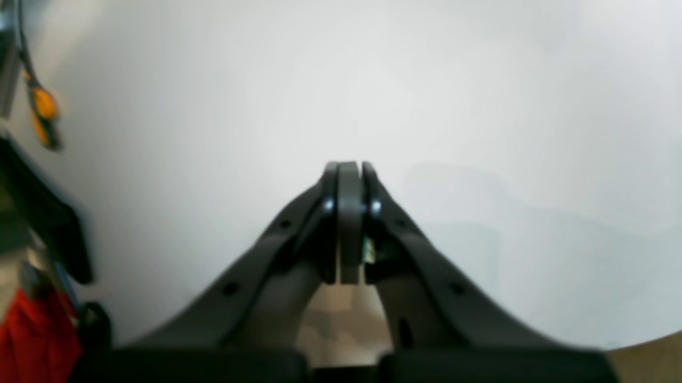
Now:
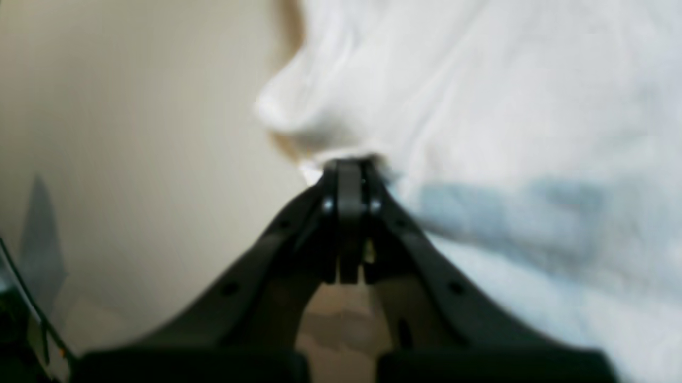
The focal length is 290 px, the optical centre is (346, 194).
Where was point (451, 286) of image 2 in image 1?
on the gripper
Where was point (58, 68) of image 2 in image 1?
out of view
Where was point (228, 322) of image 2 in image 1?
on the gripper
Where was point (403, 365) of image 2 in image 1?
on the gripper
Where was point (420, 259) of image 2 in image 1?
on the gripper
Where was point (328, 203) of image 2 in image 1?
on the gripper
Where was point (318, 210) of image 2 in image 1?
on the gripper
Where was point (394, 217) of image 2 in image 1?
on the gripper
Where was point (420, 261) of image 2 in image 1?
on the gripper
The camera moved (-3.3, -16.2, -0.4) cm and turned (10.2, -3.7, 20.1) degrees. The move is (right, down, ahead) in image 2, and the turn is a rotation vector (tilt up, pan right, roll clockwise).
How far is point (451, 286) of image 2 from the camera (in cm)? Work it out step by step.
Match in image 1: it moves with the camera, so can't triangulate
Estimated depth ≈ 6.5 cm
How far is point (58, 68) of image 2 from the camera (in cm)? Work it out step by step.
Match in image 1: out of view, so can't triangulate
Estimated depth ≈ 21.6 cm
